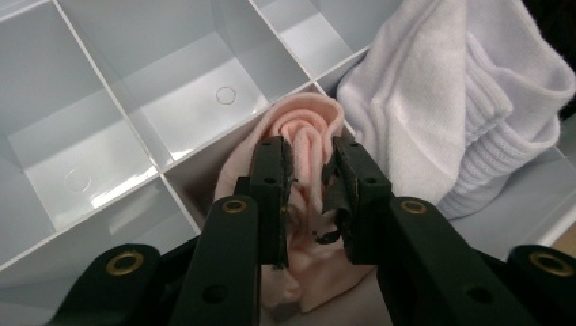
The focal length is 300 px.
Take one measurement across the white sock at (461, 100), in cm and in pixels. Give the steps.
Actual size ≈ 6.8 cm
Edge pixels: (387, 19), (522, 167)
Apparent size = √((522 - 387)² + (167 - 19)²) = 200 px
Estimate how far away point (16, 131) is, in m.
0.146
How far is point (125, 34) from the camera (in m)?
0.138
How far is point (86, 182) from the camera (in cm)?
14.4
